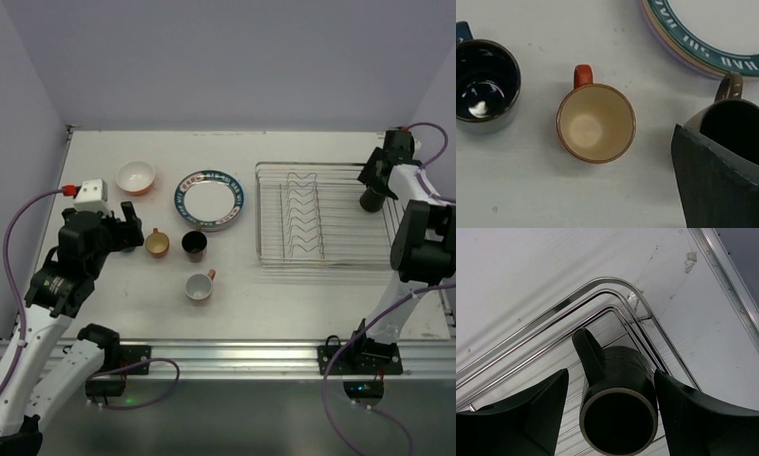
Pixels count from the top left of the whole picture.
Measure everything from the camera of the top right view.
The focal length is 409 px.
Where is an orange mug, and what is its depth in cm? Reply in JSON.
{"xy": [597, 122], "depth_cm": 36.8}
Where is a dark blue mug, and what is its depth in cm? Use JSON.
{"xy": [477, 80], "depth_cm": 36.1}
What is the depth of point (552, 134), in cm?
37.2
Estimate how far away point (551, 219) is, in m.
0.353
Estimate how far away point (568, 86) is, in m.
0.386
